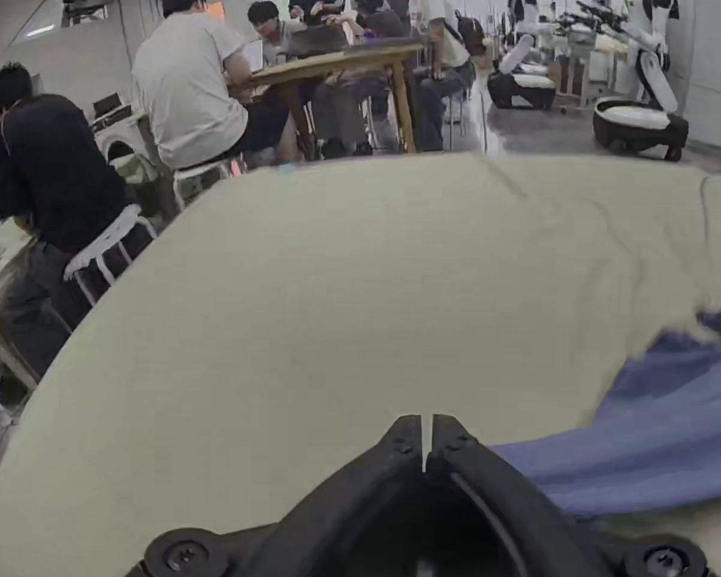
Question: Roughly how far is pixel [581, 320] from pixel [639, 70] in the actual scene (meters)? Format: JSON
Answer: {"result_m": 2.488}

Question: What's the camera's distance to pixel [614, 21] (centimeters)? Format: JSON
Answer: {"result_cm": 119.8}

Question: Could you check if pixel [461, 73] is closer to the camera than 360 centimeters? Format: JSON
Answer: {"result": true}

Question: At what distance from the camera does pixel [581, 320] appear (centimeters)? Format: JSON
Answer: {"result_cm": 35.1}

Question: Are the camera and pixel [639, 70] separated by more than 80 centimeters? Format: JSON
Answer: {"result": true}

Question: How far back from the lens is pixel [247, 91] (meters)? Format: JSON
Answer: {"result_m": 1.469}

